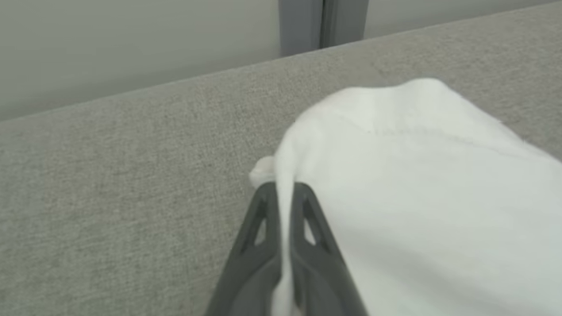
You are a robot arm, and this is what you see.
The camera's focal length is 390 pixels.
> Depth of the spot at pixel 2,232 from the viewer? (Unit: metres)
0.140 m
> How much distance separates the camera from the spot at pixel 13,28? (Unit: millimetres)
401 mm
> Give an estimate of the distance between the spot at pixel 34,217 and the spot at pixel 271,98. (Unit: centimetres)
10.3 cm
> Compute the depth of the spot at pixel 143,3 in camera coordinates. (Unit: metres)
0.407 m
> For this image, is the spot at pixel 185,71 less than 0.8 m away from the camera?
Yes
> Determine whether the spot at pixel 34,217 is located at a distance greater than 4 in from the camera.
Yes
